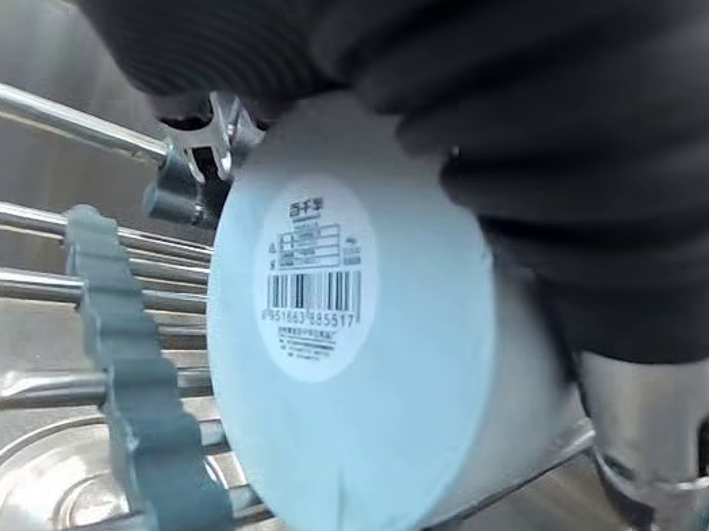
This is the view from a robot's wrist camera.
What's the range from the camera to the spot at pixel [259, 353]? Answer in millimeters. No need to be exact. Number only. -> 105
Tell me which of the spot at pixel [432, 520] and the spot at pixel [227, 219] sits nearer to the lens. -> spot at pixel [432, 520]
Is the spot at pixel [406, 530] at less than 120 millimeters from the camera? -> Yes
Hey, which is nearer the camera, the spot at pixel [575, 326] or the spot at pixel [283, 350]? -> spot at pixel [575, 326]
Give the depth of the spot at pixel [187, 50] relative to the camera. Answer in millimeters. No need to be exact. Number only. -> 80
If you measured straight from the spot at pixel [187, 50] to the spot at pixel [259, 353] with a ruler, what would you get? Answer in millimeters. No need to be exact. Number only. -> 68
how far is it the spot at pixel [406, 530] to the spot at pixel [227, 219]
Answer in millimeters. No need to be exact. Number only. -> 88
